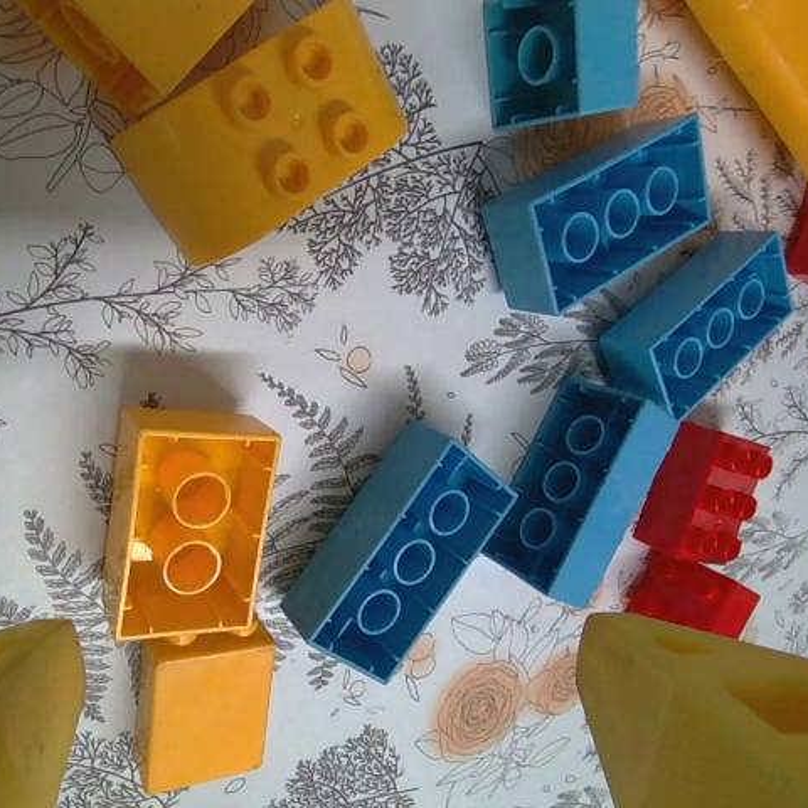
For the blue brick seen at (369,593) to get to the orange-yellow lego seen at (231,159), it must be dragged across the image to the left.
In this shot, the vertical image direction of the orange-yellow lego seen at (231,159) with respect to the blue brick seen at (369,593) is up.
